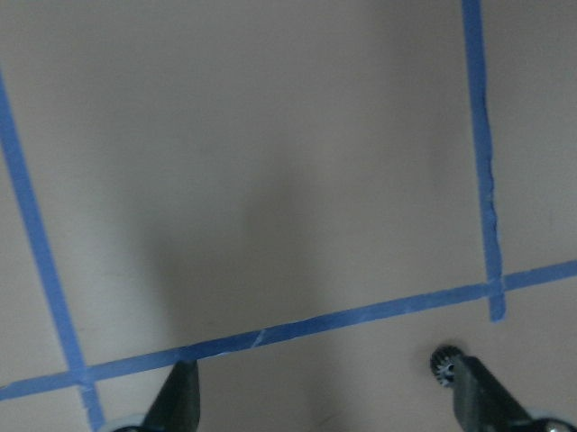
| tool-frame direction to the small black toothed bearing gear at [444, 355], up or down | Down. |
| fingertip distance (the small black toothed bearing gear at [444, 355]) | 11.8 centimetres. |
